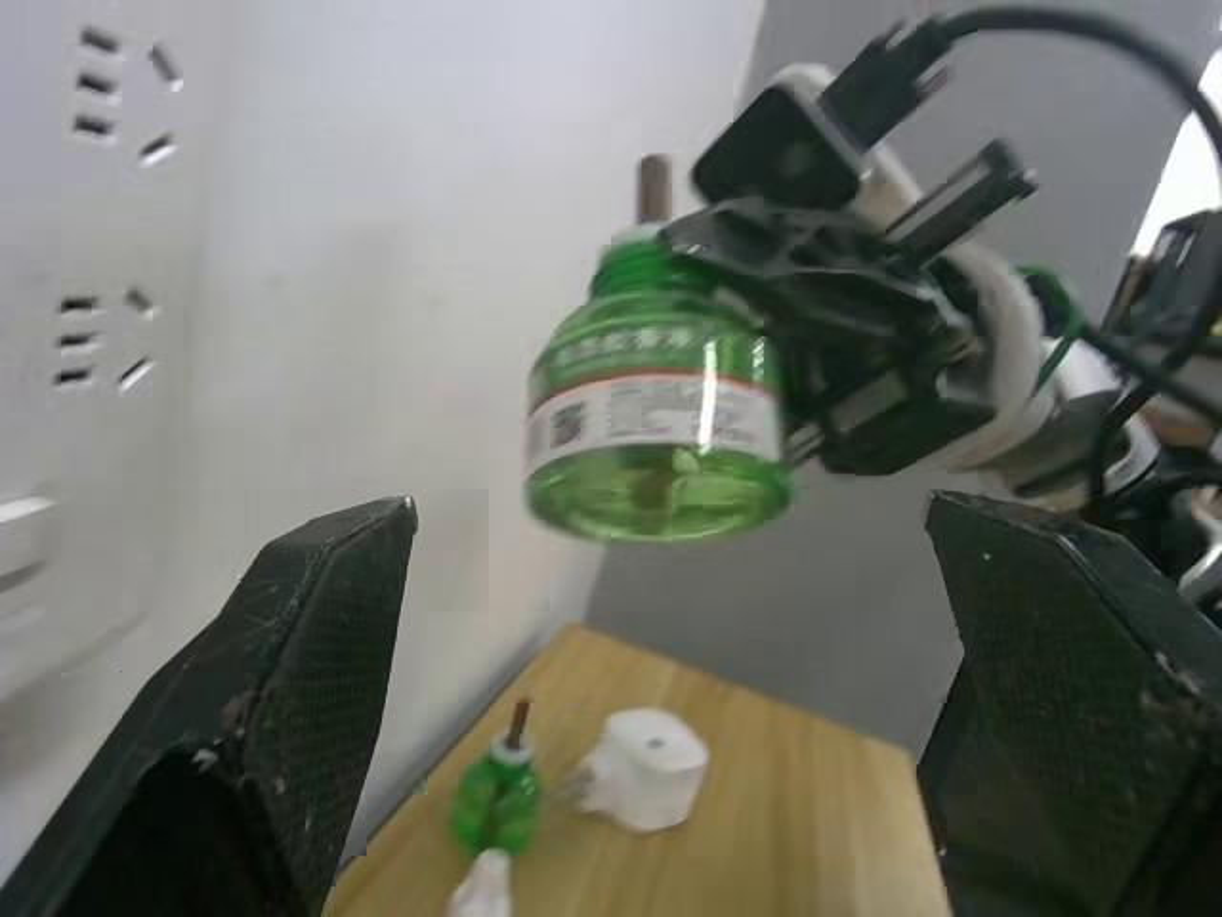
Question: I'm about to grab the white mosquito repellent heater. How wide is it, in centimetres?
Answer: 5.6 cm.

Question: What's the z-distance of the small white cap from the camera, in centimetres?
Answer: 26.4 cm.

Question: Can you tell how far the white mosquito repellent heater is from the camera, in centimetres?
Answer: 36.0 cm.

